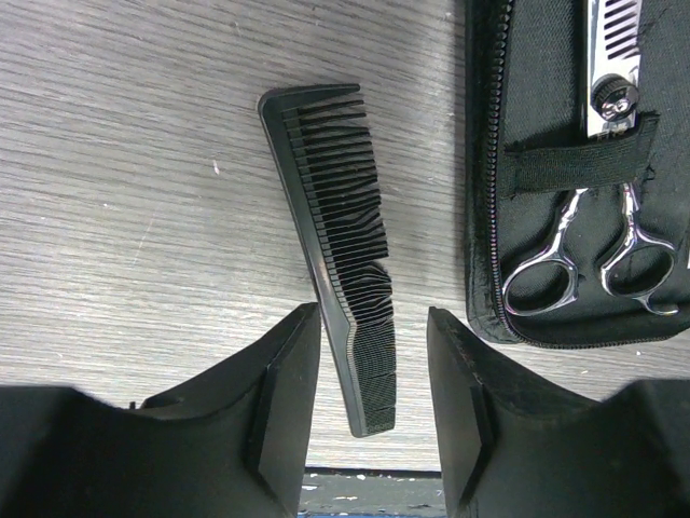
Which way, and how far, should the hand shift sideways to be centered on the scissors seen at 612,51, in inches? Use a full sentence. The lateral shift required before the jaws line up with the scissors seen at 612,51 is 2 in right.
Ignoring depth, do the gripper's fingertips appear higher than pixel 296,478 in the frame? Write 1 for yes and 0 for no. 1.
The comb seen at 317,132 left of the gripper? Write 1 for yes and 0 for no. 1
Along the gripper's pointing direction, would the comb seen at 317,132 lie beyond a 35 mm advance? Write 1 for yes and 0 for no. 0
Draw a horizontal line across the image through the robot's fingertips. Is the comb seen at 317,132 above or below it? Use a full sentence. In the image, the comb seen at 317,132 is above the robot's fingertips.
